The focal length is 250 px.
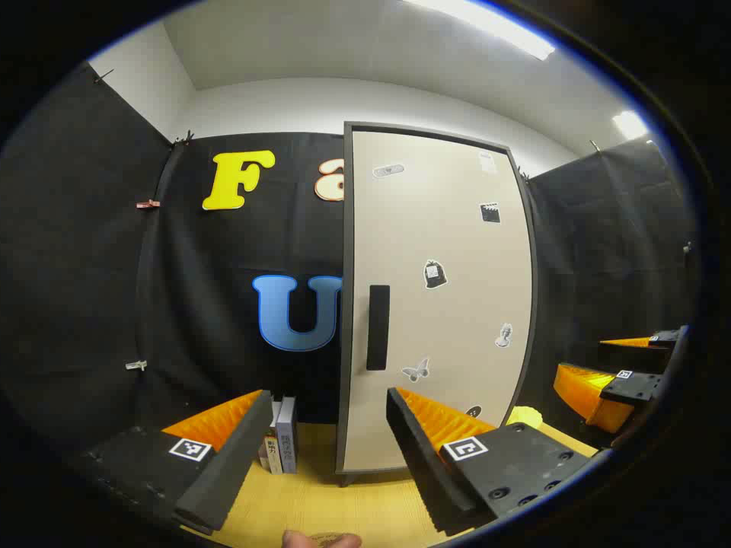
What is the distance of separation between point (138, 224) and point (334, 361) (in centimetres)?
95.2

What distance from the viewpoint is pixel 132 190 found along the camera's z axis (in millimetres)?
524

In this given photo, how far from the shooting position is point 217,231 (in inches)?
29.75

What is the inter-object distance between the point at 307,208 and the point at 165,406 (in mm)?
1132

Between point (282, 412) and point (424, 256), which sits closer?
point (424, 256)

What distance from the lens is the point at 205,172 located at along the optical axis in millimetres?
756

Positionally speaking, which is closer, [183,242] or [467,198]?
[467,198]

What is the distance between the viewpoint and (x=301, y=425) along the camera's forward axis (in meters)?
0.729

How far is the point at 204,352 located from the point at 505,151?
1153 mm

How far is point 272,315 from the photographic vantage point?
0.772 meters

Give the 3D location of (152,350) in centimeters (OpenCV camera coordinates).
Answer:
(-80.4, 34.2, 62.6)

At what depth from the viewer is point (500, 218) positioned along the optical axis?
0.398 meters

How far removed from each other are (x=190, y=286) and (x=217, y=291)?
4.37 inches

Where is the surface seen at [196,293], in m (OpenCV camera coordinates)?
(-0.598, 0.079, 0.717)

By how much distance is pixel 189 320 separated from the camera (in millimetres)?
701

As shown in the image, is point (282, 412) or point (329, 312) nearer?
point (282, 412)

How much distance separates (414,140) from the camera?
0.416m
